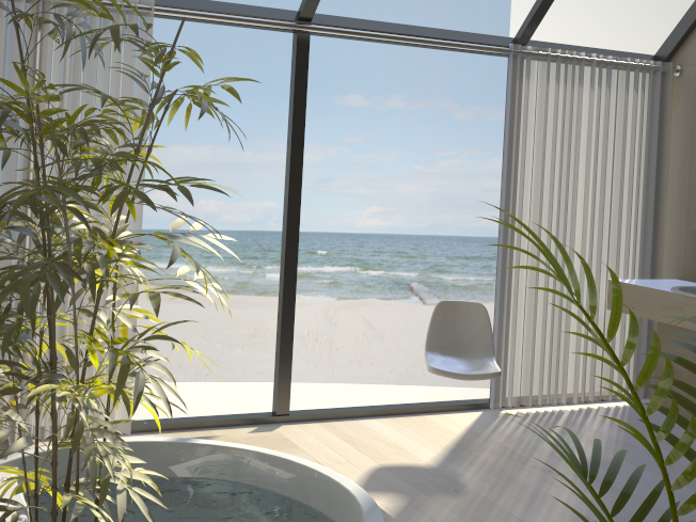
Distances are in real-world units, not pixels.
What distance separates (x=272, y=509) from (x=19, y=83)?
2.14 m

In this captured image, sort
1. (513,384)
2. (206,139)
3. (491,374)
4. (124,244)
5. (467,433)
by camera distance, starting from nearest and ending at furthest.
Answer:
(124,244), (491,374), (467,433), (513,384), (206,139)

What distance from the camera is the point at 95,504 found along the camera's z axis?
2.10 meters

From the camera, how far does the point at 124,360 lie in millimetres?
1801

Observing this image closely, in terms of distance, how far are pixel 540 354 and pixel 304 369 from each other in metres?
10.5

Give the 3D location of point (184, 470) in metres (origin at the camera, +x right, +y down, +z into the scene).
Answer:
(-0.69, 0.88, 4.08)

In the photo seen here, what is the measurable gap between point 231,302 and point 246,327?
480 millimetres

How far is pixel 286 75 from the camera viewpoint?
1530 cm

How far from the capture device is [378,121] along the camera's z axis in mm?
15686

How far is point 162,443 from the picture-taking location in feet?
13.4

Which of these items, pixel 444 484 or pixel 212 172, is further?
pixel 212 172

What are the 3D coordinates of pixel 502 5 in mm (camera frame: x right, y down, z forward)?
(2613, -4303, 15746)

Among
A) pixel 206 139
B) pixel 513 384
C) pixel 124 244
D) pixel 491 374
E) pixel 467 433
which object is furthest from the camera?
pixel 206 139

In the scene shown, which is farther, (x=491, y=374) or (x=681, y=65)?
(x=681, y=65)

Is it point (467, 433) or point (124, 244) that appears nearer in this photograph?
point (124, 244)

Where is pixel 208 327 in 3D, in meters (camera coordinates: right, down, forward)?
(-2.27, 1.07, 15.46)

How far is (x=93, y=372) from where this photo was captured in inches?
176

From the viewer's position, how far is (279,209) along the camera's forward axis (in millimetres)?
15538

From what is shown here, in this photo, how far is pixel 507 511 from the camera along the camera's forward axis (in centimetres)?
401

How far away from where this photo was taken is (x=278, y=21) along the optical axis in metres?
4.64

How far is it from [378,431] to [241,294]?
10.7 metres

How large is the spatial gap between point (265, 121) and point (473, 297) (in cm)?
460

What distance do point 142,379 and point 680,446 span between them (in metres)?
0.96
